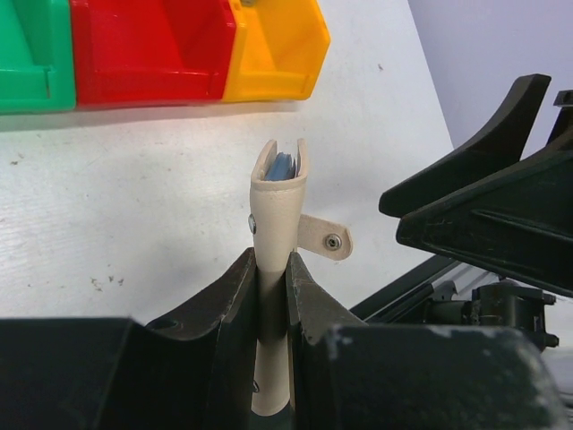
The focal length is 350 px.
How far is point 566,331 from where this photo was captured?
1.207 ft

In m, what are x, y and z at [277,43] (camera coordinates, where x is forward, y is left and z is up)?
(0.398, 0.009, 0.199)

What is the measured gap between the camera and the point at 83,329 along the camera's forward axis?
0.111ft

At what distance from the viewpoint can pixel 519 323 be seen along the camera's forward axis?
381 millimetres

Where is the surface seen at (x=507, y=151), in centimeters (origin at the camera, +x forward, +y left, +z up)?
(21.3, -13.6, 4.1)

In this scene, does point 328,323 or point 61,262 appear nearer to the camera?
point 328,323

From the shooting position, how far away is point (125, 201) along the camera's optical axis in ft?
0.91

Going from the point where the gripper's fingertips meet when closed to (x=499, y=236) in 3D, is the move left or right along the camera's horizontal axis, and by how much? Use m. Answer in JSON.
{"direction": "right", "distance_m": 0.105}

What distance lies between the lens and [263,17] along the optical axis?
401mm

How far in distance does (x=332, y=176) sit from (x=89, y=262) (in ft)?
0.94

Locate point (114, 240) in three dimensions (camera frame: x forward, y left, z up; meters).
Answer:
(0.267, 0.130, -0.016)

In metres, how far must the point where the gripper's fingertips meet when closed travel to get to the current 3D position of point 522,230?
0.11

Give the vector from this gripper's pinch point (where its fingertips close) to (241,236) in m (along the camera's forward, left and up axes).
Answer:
(0.190, 0.037, 0.000)

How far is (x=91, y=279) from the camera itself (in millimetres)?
252

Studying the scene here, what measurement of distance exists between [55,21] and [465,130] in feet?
2.29

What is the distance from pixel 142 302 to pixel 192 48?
8.74 inches

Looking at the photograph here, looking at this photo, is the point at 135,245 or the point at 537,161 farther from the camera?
the point at 135,245

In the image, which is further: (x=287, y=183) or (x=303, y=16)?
(x=303, y=16)

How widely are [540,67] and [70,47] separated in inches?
27.64

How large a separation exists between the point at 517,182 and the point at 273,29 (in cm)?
33.3

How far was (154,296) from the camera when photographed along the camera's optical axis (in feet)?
0.91

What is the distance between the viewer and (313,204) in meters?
0.41

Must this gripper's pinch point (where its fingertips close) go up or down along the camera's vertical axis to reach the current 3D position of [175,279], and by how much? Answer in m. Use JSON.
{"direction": "down", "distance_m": 0.033}

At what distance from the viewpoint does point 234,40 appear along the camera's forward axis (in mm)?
286

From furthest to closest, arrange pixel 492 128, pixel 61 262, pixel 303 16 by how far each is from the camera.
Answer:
pixel 303 16, pixel 61 262, pixel 492 128

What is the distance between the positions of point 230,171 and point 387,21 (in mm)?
467

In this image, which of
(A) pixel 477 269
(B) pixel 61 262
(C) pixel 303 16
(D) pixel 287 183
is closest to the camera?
(D) pixel 287 183
